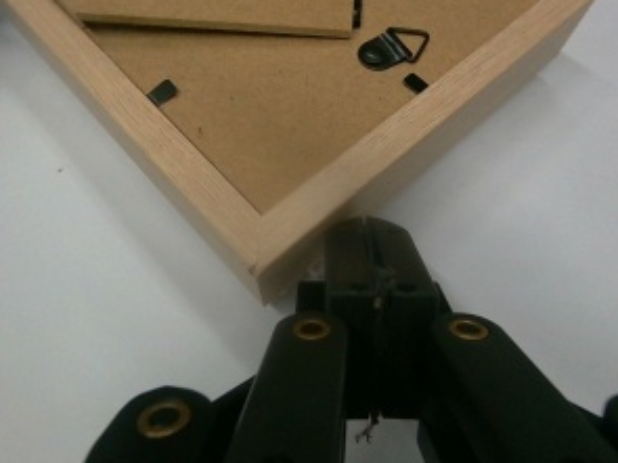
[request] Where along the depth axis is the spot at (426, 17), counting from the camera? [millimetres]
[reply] 148 mm.
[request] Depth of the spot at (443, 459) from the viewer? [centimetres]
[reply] 6.7 cm.
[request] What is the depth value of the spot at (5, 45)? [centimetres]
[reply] 15.1 cm.
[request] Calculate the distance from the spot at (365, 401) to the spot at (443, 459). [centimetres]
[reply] 1.5 cm.
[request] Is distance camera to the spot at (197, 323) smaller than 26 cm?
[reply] Yes.
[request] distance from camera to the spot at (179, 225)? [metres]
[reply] 0.125 m.
